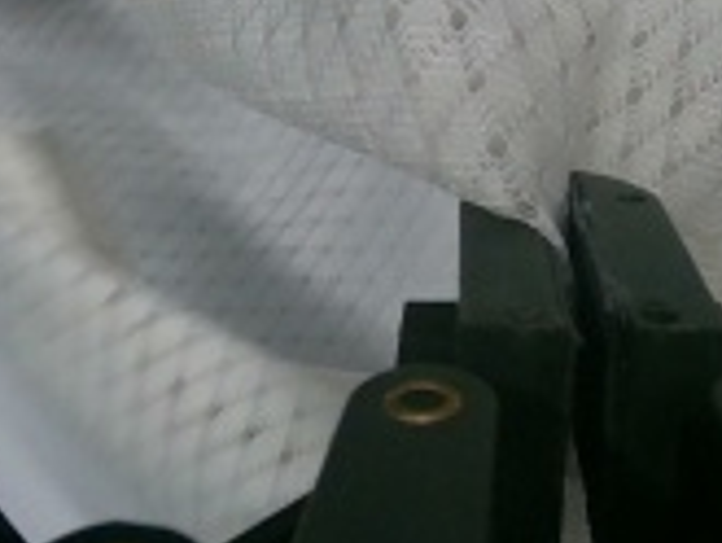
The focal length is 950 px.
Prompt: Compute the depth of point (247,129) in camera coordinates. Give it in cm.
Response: 21.6

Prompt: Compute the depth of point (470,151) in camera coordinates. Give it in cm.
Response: 11.0

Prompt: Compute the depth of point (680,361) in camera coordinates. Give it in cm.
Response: 7.7

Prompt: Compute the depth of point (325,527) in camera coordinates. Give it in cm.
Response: 6.2

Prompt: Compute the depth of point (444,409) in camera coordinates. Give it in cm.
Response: 7.4

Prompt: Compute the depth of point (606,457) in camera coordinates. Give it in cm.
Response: 8.1

